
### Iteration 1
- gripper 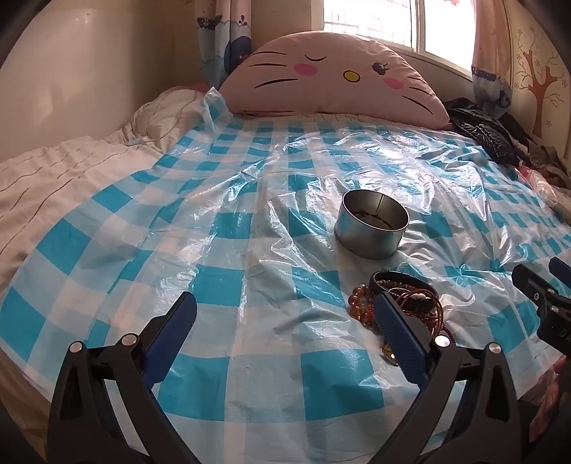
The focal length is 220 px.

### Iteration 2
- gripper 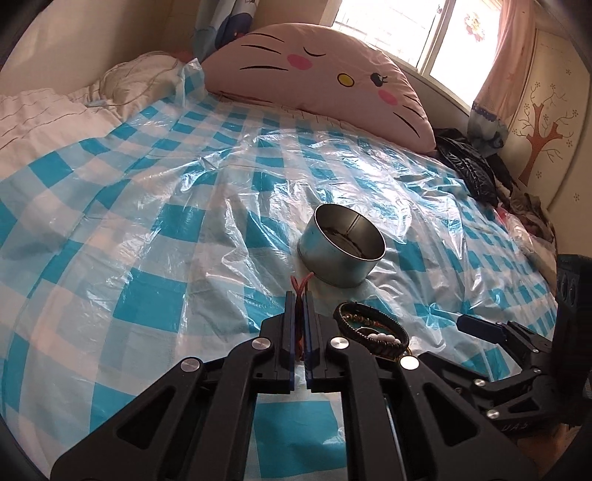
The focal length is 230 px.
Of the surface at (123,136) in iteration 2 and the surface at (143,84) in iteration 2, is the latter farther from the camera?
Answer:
yes
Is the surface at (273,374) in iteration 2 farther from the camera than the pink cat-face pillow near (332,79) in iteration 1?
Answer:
no
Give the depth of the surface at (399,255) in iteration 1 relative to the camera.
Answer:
approx. 27.4 cm
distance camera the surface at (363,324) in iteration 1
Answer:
approx. 18.7 cm
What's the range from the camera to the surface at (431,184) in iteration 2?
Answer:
approx. 64.4 cm
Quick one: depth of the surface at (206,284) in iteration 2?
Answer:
approx. 19.1 cm
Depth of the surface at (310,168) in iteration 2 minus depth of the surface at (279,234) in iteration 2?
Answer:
approx. 19.6 cm
